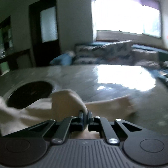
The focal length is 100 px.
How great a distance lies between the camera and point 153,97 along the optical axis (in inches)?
10.76

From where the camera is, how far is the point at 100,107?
8.33 inches

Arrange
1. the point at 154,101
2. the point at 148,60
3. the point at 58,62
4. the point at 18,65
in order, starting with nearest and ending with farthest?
the point at 154,101 → the point at 58,62 → the point at 148,60 → the point at 18,65

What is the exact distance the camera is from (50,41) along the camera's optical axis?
2233 mm

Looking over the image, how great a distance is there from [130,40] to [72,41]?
1535 mm

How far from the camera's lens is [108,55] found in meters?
1.71

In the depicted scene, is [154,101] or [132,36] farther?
[132,36]

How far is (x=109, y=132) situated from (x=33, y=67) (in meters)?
2.82

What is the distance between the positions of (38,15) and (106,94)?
288.8cm

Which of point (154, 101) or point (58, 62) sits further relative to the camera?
point (58, 62)

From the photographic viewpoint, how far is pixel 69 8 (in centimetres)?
160.7

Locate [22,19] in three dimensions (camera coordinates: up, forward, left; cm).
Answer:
(181.2, 178.3, 168.5)

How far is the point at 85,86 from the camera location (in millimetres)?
381

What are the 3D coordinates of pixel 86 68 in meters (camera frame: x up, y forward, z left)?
(0.096, 0.573, -0.017)

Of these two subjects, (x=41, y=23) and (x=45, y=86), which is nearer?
(x=45, y=86)

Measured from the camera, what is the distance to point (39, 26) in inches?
82.91

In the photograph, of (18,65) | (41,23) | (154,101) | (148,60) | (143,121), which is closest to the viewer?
(143,121)

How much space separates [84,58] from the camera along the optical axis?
1729mm

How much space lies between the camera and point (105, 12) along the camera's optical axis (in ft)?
6.77

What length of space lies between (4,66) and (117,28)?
4.15 metres

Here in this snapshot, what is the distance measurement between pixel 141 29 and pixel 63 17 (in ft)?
6.91

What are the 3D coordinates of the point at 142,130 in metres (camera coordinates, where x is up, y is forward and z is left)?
(-0.036, 0.059, -0.047)

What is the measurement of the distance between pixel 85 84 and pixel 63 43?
1.94 metres
